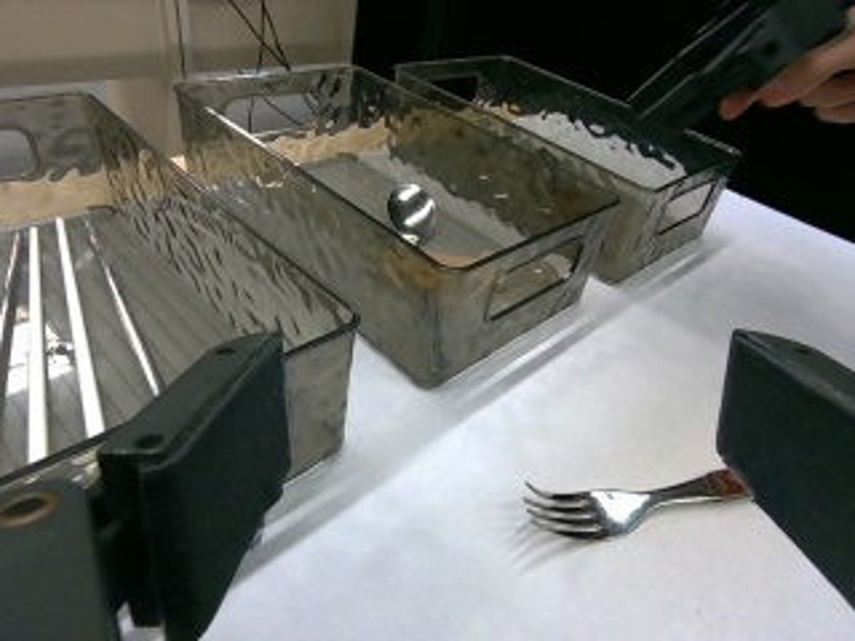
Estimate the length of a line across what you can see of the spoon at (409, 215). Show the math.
Real size ~ 3.2 cm
Endpoints: (388, 215), (434, 215)
Size in pixels = 434 - 388 = 46 px
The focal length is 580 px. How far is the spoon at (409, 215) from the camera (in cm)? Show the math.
Distance from the camera = focal length * real size / size in pixels = 580 * 3.2 / 46 = 40.3 cm
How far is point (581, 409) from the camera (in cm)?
31.2
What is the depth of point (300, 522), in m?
0.232
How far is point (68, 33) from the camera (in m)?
1.159
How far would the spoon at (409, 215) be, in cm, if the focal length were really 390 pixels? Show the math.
Distance from the camera = focal length * real size / size in pixels = 390 * 3.2 / 46 = 27.1 cm
